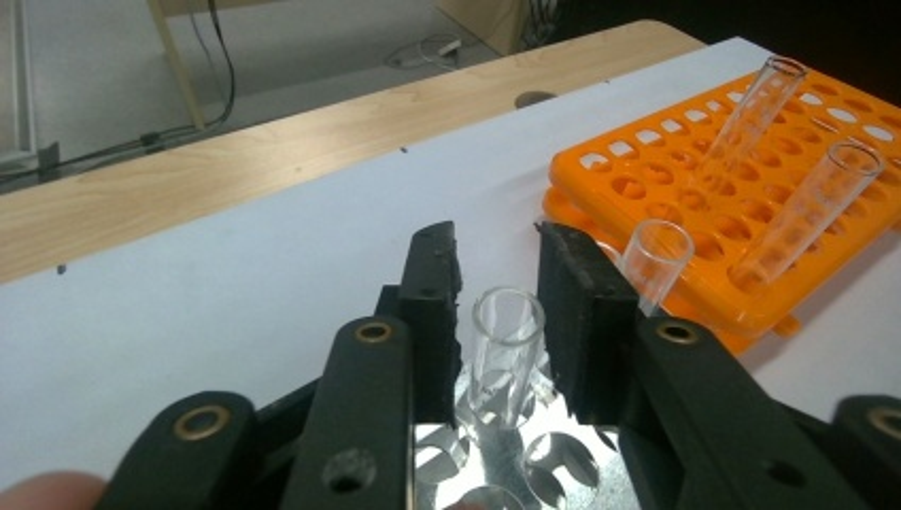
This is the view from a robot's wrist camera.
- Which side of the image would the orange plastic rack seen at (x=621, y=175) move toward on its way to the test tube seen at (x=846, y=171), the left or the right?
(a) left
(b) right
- b
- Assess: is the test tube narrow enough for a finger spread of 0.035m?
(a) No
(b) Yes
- b
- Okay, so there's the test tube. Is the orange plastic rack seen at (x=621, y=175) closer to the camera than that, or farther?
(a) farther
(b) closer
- a
